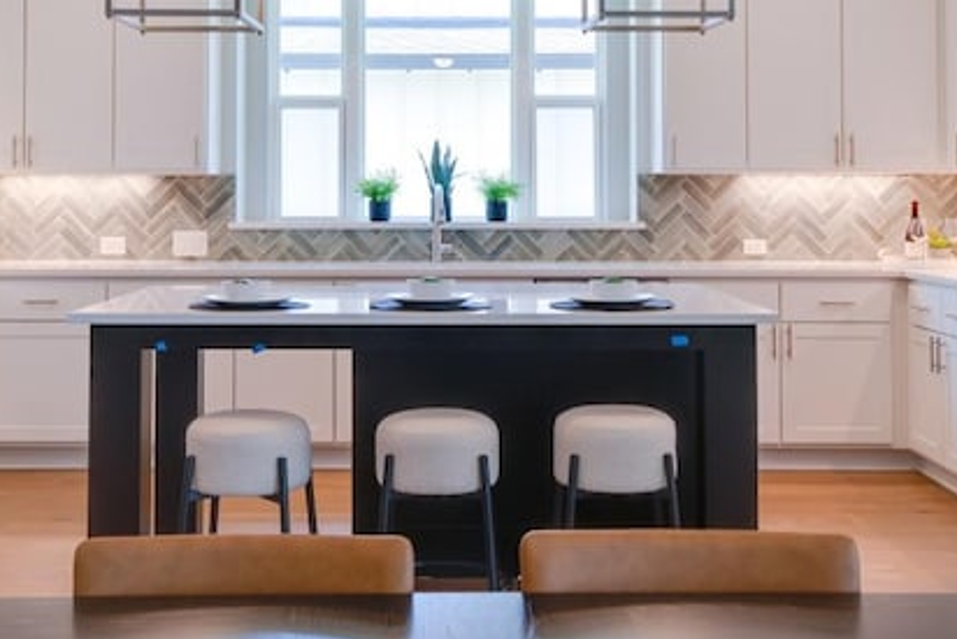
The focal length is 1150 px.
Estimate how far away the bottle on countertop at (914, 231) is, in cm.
579.3
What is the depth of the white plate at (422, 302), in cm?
348.8
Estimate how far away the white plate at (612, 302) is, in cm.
346.3
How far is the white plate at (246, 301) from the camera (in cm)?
348.8
